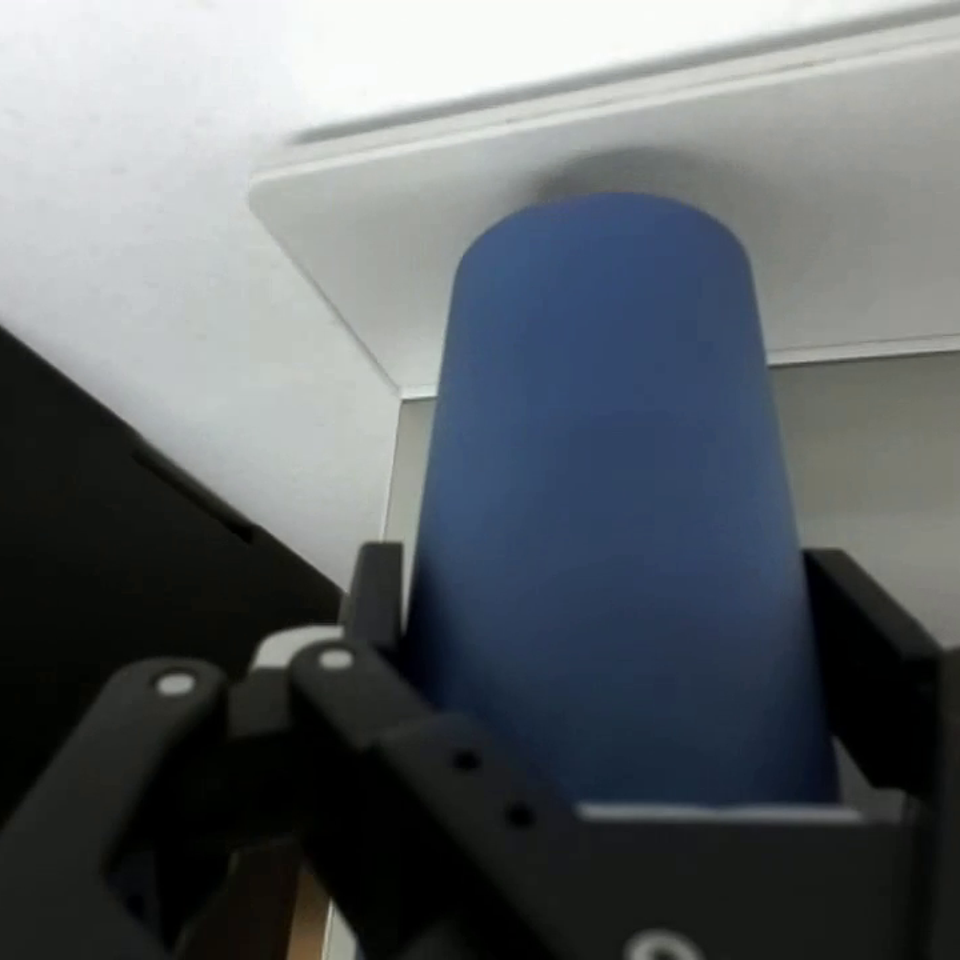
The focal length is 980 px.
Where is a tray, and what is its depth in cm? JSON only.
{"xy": [927, 215], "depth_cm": 20.6}
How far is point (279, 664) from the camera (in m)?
0.128
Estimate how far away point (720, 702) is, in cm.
12.8
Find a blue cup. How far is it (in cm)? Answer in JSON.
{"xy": [614, 455], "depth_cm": 14.7}
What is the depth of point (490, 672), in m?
0.136
